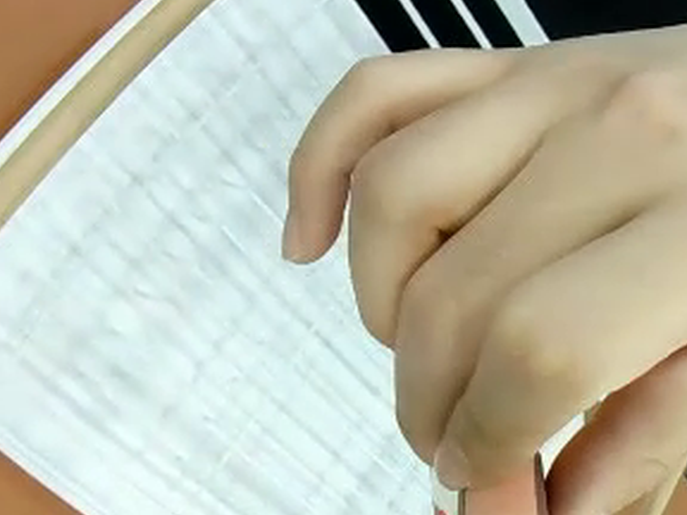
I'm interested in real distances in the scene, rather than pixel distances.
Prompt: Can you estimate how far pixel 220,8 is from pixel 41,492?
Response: 27.4 centimetres

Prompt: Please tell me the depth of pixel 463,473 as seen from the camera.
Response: 16.0 centimetres

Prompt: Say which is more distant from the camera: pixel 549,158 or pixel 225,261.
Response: pixel 225,261

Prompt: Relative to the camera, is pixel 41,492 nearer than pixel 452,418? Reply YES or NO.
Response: NO

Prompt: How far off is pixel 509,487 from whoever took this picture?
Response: 15.3 centimetres

